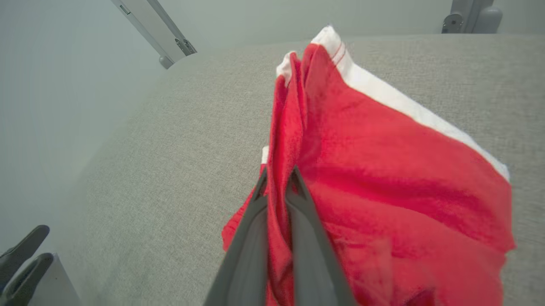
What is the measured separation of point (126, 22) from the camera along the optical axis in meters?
0.651

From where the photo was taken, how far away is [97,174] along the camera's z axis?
0.359 metres

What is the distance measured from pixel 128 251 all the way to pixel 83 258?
0.292 ft

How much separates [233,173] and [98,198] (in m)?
0.247

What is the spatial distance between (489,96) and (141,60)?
86.2 centimetres

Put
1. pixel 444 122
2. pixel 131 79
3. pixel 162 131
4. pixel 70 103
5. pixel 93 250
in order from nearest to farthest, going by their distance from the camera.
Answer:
1. pixel 444 122
2. pixel 93 250
3. pixel 162 131
4. pixel 70 103
5. pixel 131 79

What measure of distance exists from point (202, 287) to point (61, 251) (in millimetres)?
276

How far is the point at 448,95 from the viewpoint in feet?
0.592

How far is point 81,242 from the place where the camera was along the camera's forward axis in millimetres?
282

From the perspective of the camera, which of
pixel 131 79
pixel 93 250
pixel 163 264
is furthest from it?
pixel 131 79

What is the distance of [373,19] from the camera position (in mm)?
478

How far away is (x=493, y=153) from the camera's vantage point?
144mm

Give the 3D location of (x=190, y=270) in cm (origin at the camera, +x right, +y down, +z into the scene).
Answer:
(-7.5, 11.1, 19.3)

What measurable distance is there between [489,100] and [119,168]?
1.523 ft

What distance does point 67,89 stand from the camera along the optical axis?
0.501 m

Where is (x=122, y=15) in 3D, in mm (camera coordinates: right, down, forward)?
(-469, -431, 639)

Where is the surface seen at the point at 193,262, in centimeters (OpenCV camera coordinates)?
(-7.3, 10.5, 19.6)

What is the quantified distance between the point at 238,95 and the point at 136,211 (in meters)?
0.205

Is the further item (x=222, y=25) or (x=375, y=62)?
(x=222, y=25)

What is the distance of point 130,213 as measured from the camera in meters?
0.266

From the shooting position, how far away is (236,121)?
270 millimetres

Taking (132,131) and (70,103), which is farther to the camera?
(70,103)

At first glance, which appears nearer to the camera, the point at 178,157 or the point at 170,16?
the point at 178,157
